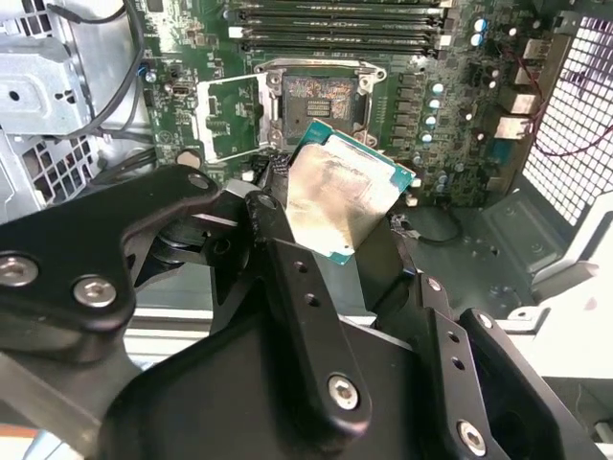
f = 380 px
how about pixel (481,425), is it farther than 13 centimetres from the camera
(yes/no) No.
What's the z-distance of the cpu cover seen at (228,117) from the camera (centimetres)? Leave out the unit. 31.8
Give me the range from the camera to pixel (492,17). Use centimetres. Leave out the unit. 27.0
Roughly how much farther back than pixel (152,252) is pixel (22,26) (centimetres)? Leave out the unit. 15.7
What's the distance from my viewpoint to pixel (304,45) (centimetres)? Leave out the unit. 28.3
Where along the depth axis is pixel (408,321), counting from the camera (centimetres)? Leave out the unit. 10.6
